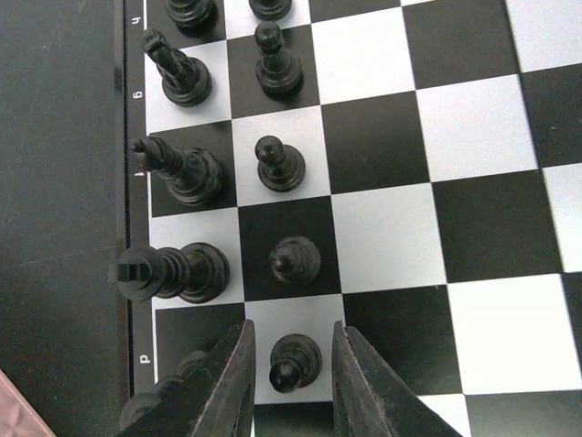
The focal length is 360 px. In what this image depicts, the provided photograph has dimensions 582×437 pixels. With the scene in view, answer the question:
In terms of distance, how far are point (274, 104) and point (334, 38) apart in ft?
0.102

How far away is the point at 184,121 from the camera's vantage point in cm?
13.0

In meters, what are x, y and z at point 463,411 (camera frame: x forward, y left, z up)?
(0.101, -0.049, -0.055)

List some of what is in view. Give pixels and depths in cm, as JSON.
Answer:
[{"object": "glossy black pawn", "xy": [293, 363], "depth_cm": 7.2}]

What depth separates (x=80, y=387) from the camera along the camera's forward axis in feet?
0.453

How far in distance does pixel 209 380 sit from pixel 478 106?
0.110 metres

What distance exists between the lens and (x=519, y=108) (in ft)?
0.365

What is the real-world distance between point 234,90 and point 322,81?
31 millimetres

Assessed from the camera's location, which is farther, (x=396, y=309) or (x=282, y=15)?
(x=282, y=15)

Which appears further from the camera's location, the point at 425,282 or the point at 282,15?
the point at 282,15

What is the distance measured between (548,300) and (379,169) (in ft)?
0.203

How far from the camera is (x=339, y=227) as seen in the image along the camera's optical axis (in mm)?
115

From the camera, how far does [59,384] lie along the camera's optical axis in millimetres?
140

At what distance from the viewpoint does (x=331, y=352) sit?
109mm

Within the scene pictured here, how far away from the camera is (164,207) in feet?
0.414

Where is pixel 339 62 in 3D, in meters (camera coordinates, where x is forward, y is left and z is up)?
(0.124, -0.016, 0.054)

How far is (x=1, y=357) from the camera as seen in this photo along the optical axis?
0.146m
